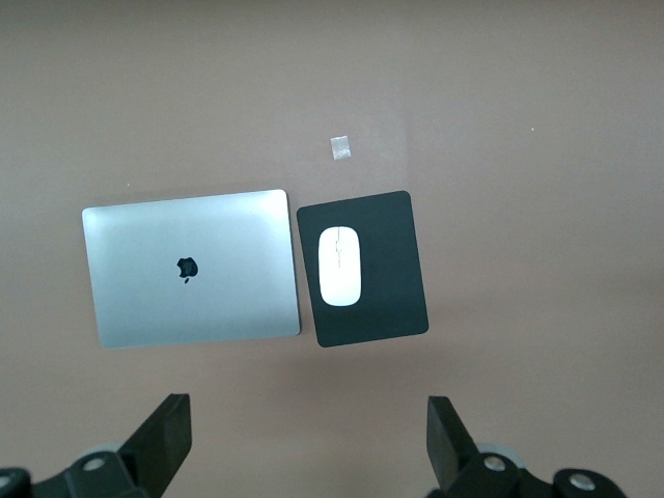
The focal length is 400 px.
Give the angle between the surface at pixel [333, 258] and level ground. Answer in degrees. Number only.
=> 5
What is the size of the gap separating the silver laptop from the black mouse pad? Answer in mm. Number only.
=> 11
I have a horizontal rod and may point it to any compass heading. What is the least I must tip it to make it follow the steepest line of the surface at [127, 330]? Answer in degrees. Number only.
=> 3
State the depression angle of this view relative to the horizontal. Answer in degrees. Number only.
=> 84
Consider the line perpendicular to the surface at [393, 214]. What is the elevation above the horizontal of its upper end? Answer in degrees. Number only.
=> 90
